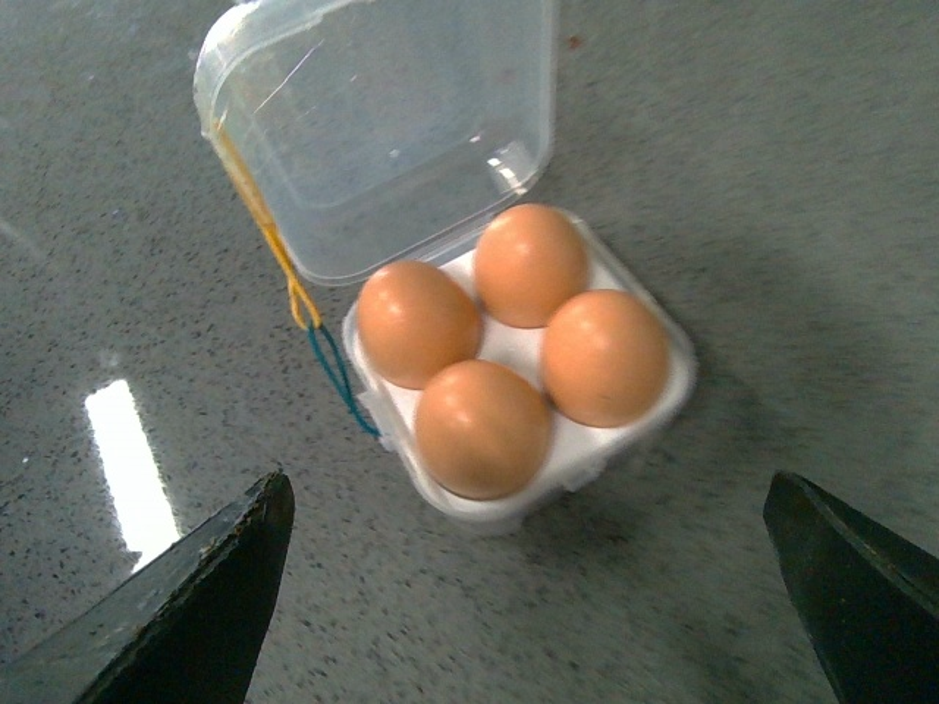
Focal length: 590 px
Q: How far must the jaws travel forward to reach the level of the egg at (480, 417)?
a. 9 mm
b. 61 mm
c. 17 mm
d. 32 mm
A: b.
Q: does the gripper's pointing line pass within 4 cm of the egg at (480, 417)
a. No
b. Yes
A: b.
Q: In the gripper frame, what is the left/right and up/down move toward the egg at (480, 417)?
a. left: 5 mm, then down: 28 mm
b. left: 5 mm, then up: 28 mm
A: a.
